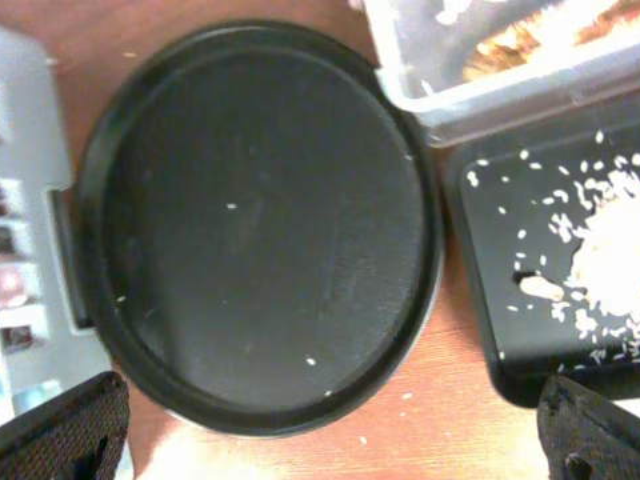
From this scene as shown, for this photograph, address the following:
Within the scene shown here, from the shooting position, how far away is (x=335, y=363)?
37.0cm

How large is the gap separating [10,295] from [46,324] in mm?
40

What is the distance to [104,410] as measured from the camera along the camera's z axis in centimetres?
8.7

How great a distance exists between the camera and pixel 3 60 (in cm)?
42.6

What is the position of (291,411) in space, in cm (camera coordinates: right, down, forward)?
(-2.5, 15.1, 38.3)

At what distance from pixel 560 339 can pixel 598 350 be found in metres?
0.025

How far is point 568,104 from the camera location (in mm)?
307

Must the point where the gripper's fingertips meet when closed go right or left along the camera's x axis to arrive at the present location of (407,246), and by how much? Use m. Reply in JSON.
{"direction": "right", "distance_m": 0.068}

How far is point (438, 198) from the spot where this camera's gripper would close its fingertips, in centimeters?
25.5

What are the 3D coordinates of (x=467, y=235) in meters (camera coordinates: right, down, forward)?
(0.114, -0.004, 0.332)

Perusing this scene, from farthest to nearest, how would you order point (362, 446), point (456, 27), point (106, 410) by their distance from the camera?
point (362, 446) > point (456, 27) > point (106, 410)

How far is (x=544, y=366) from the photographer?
1.042ft

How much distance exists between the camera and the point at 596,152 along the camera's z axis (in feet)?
0.994

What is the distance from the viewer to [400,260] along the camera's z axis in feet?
1.144

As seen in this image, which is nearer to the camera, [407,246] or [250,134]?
[407,246]

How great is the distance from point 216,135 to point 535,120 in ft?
0.885

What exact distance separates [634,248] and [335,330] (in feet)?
0.753

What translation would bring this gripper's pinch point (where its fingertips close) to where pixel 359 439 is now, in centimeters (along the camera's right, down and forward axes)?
(3.2, 13.6, 27.3)

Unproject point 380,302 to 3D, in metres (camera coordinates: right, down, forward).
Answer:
(0.050, 0.051, 0.355)

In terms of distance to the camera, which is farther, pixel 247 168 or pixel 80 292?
pixel 80 292

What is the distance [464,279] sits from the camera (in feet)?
1.099

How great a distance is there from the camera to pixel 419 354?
13.74 inches

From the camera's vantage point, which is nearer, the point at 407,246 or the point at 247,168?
the point at 407,246

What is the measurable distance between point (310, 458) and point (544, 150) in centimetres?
32.1

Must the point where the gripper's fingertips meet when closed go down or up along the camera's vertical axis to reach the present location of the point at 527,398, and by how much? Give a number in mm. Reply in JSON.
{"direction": "down", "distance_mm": 78}

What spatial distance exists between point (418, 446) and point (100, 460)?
31.9 cm

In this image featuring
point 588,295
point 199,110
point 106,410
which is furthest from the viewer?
point 199,110
